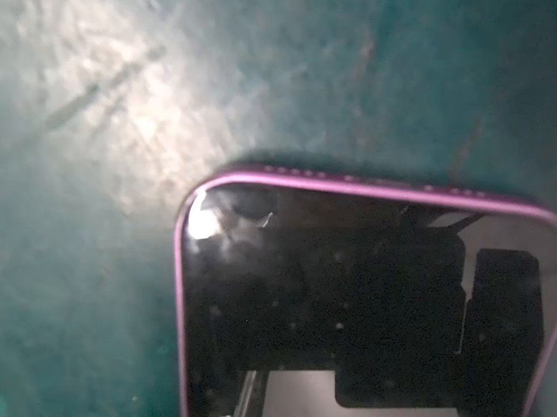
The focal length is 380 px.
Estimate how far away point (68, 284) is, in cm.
8.2
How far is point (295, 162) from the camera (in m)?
0.071
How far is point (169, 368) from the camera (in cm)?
9.0
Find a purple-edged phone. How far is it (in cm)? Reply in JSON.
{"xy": [372, 301], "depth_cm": 7.8}
